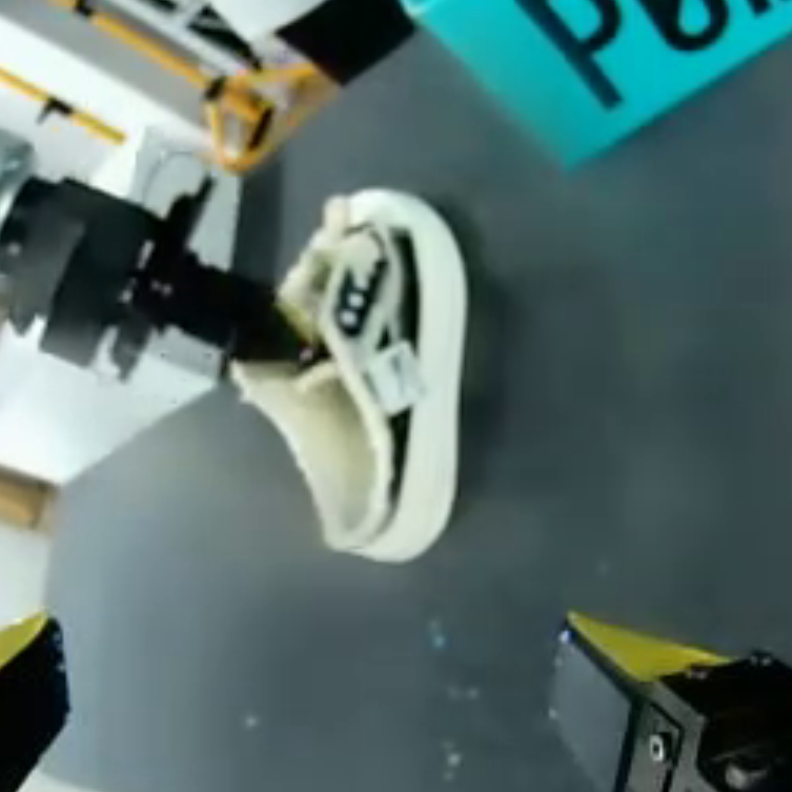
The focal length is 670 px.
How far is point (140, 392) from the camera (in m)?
0.648
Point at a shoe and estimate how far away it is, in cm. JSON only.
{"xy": [364, 418], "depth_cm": 36.4}
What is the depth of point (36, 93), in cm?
151.2
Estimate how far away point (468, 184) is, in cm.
46.6
